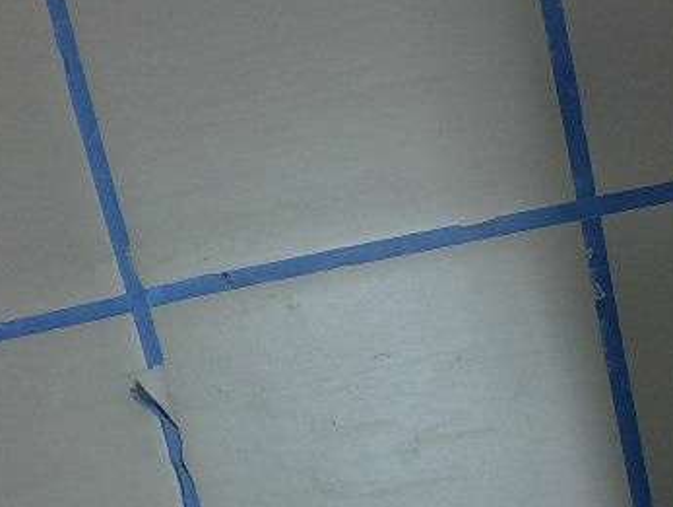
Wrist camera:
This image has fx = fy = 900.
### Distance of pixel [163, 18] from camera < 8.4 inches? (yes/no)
No.

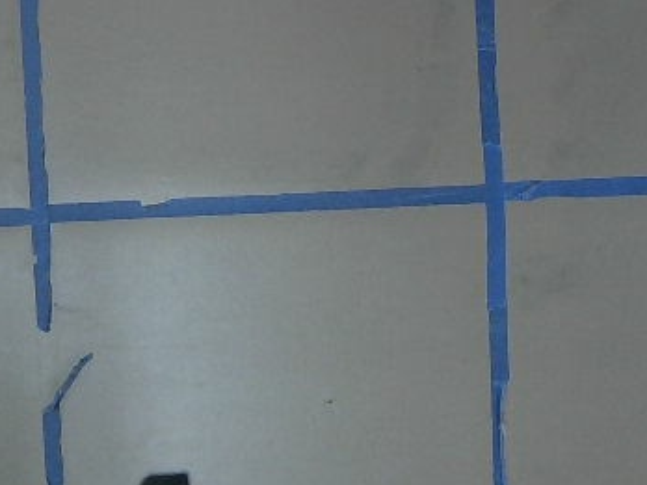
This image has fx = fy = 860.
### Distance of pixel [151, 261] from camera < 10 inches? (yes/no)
No.

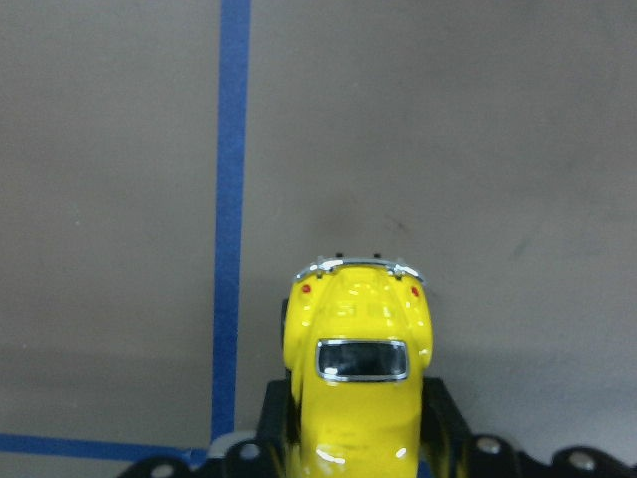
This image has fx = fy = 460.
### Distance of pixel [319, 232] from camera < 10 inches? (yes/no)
Yes.

